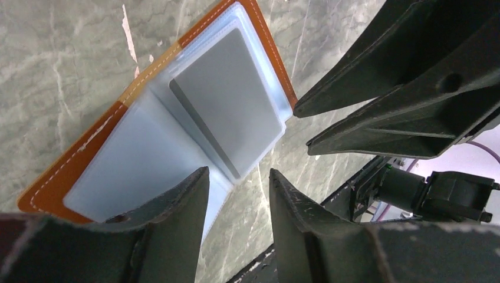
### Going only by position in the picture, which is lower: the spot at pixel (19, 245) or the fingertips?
The spot at pixel (19, 245)

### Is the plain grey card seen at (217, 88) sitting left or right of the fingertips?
Left

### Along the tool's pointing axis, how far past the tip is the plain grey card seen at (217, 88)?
1.5 inches

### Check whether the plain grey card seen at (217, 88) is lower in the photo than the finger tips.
No

